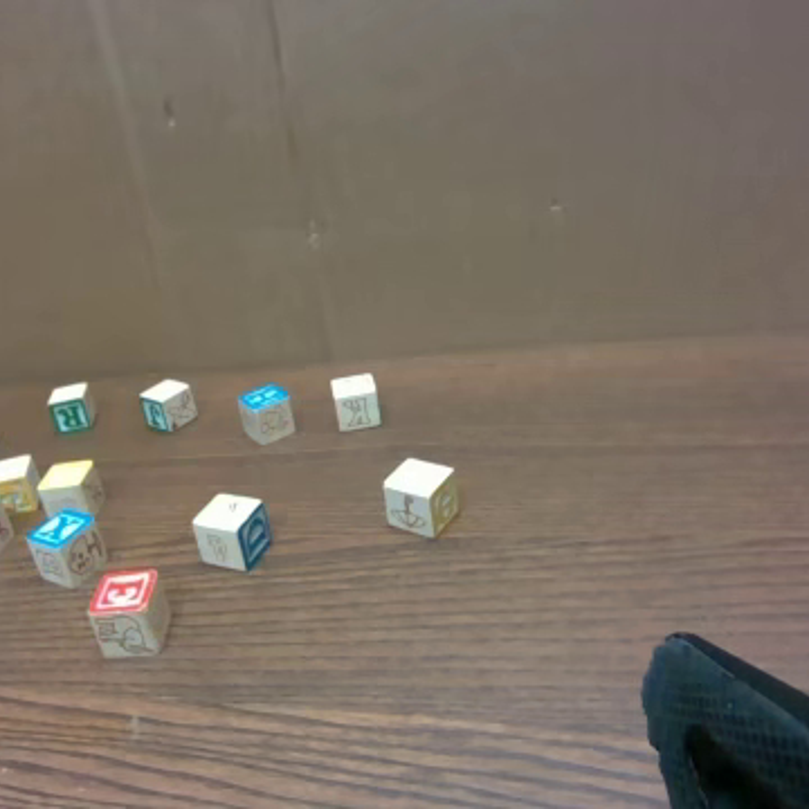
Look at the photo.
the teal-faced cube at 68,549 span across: 4 cm
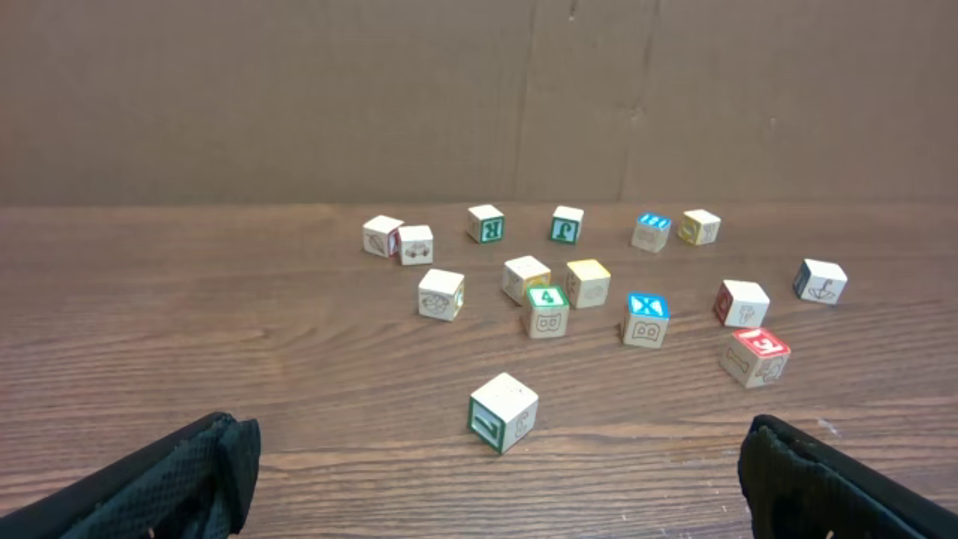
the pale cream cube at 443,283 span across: 4 cm
